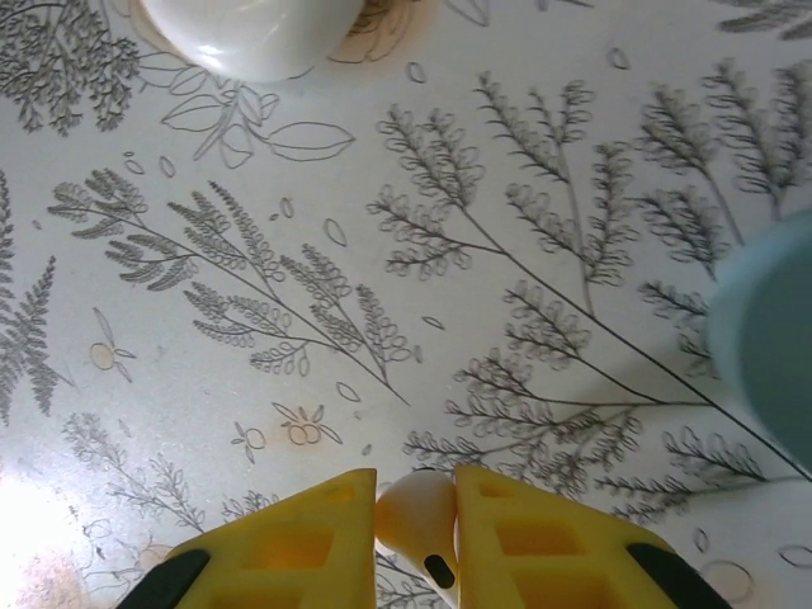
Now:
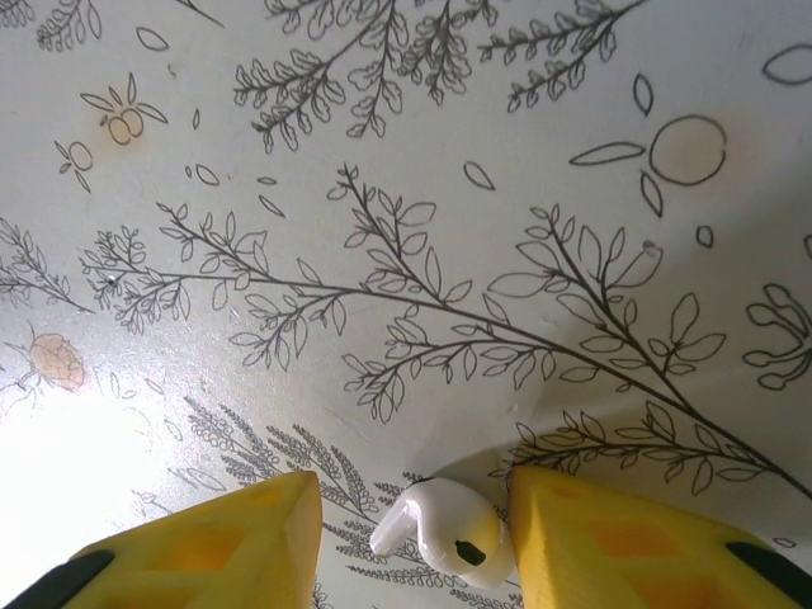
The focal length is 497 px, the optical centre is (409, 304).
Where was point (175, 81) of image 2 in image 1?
[357, 422]
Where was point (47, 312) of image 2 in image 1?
[173, 531]
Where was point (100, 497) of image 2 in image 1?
out of view
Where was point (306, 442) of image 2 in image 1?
out of view
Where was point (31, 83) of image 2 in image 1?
[231, 381]
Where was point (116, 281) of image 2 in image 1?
hidden
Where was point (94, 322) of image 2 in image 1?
hidden
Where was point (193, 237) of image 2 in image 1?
hidden
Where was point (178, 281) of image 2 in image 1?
hidden
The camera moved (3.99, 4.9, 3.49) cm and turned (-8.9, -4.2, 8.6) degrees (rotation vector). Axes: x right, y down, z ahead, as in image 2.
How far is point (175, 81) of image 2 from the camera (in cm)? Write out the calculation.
In image 1: (357, 422)
Lens distortion: small
Without the rotation = (357, 422) rotated by (8.9, 4.2, -8.6) degrees = (406, 346)
Parallax in y = 346 - 81 = 265 px
Pixels from centre = 346 - 304 = 42 px
Depth = (focal length * move down - pixels from centre * move ahead) / parallax = (497 * 4.9 - 42 * 3.49) / 265 = (2435.3 - 146.58) / 265 = 2288.72 / 265 = 8.6 cm
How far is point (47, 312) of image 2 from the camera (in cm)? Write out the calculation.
In image 1: (173, 531)
Lens distortion: small
Without the rotation = (173, 531) rotated by (8.9, 4.2, -8.6) degrees = (256, 465)
Parallax in x = 256 - 47 = 209 px
Pixels from centre = 256 - 409 = -153 px
Depth = (focal length * move right - pixels from centre * move ahead) / parallax = (497 * 3.99 - (-153) * 3.49) / 209 = (1983.03 - (-533.97)) / 209 = 2517 / 209 = 12.0 cm
